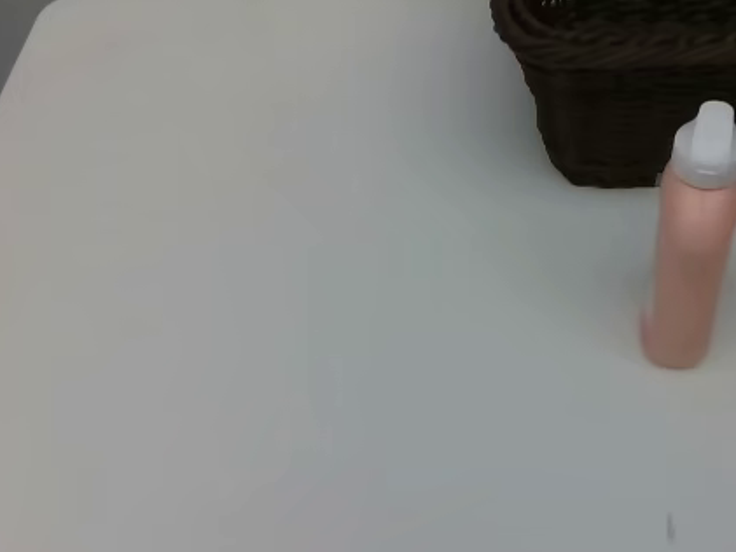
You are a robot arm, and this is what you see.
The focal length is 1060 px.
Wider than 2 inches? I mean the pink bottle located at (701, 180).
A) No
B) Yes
A
